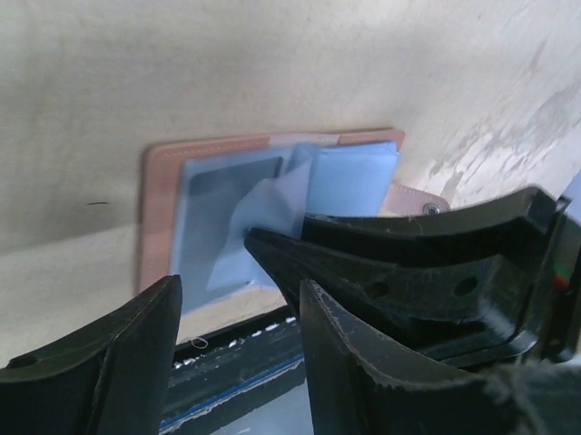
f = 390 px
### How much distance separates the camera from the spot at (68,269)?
I'd say 5.9 inches.

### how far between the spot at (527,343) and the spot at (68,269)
Close to 6.3 inches.

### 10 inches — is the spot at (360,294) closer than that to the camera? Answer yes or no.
Yes.

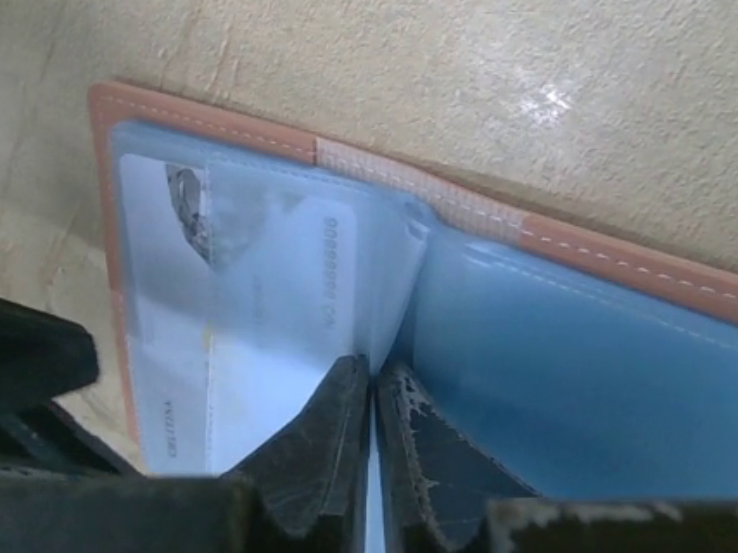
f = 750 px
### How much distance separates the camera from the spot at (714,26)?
I'd say 3.8 inches.

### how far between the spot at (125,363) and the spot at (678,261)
Close to 5.9 inches.

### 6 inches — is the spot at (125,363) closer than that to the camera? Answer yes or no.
No.

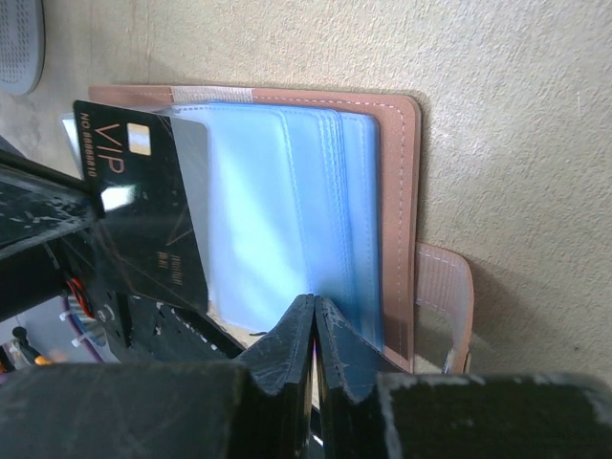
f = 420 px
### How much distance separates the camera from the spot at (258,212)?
I'd say 5.7 inches.

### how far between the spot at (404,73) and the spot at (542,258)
Close to 2.2 inches.

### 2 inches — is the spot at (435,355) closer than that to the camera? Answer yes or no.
No.

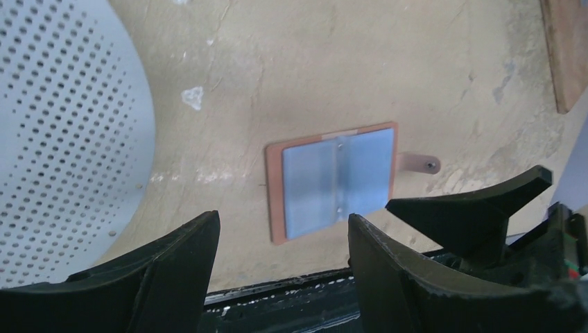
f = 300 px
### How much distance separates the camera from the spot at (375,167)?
I'd say 12.9 inches.

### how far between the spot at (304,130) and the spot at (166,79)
Close to 4.8 inches.

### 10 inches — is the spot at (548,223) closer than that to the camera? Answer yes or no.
Yes.

